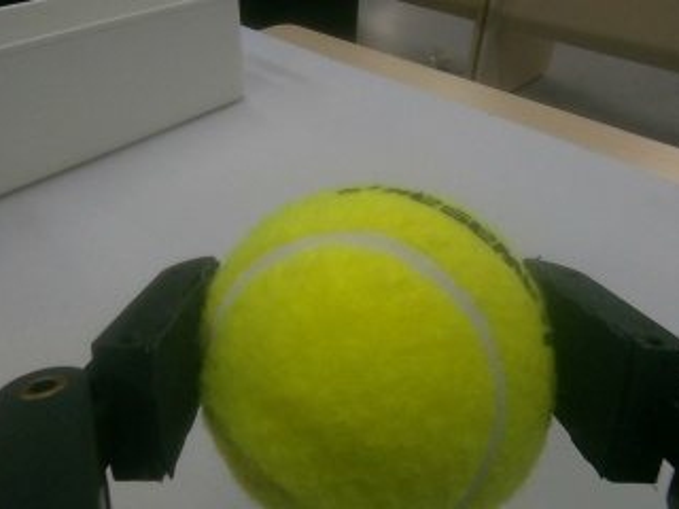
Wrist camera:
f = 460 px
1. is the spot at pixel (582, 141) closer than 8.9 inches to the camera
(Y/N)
N
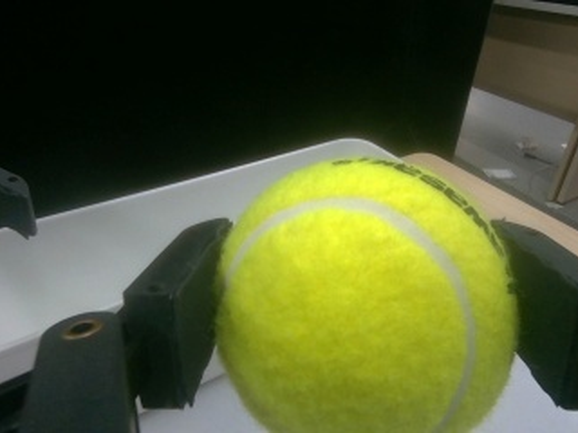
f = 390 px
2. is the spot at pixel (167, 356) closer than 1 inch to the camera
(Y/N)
N
